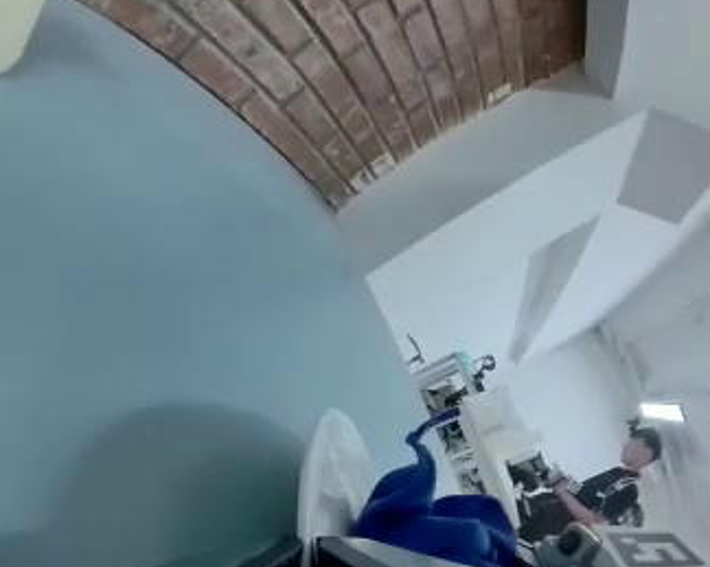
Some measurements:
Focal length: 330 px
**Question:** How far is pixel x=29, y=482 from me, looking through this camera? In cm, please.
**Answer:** 5.4 cm

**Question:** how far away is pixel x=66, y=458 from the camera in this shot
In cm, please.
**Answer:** 6.8 cm

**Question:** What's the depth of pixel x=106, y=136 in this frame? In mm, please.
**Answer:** 183 mm

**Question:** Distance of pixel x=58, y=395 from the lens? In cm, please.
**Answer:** 7.8 cm

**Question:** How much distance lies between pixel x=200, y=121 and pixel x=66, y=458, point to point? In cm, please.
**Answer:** 38.4 cm

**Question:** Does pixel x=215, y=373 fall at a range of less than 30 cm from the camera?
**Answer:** yes

